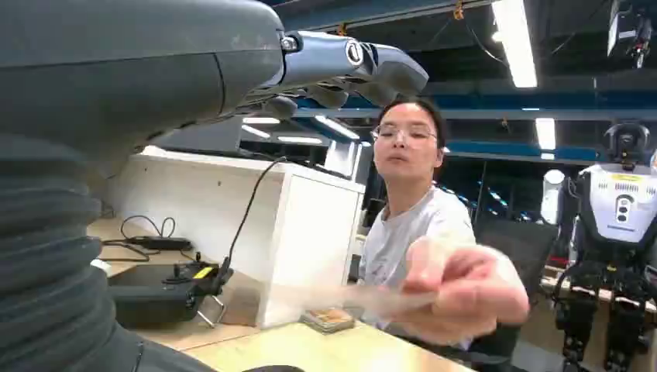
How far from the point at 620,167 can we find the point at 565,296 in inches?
24.85

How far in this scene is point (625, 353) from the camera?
4.559 feet

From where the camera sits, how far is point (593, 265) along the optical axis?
1452 millimetres

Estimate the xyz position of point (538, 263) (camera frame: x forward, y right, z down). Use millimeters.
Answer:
(818, 507, 187)

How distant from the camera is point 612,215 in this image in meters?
1.329

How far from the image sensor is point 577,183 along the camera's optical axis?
1421 millimetres

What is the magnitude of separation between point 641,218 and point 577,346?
27.08 inches

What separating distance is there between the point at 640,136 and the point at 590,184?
288 mm

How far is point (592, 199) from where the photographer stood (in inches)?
53.72

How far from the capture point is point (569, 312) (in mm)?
1539

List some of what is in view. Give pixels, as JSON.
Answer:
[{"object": "thin pale card", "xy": [342, 297]}]

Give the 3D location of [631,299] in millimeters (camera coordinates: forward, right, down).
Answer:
(1370, 1239, 466)

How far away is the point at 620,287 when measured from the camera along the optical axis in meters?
1.391

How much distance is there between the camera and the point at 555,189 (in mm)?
1424
